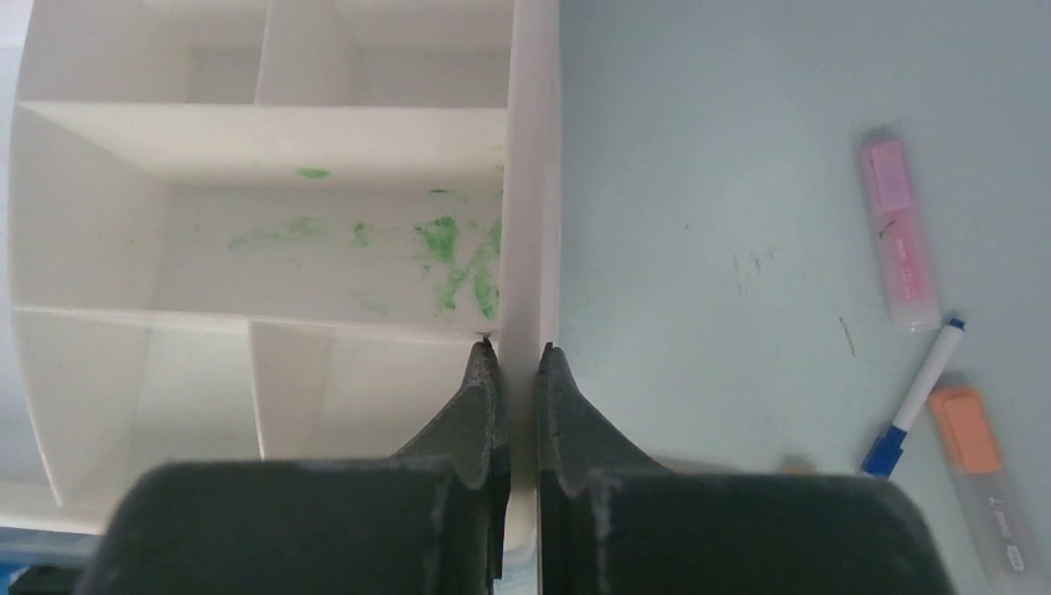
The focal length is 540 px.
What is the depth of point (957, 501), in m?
0.306
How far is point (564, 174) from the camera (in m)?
0.420
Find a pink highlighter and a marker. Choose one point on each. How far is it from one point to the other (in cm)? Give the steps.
Pink highlighter: at (888, 182), depth ≈ 31.9 cm
Marker: at (885, 453), depth ≈ 31.4 cm
Difference in the image plane ≈ 16.2 cm
Depth difference = 31.9 - 31.4 = 0.5 cm
Total distance = √(difference in the image plane² + depth difference²) = √(16.2² + 0.5²) = 16.2 cm
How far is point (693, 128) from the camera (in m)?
0.383
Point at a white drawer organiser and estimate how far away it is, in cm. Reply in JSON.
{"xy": [286, 176], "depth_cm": 19.8}
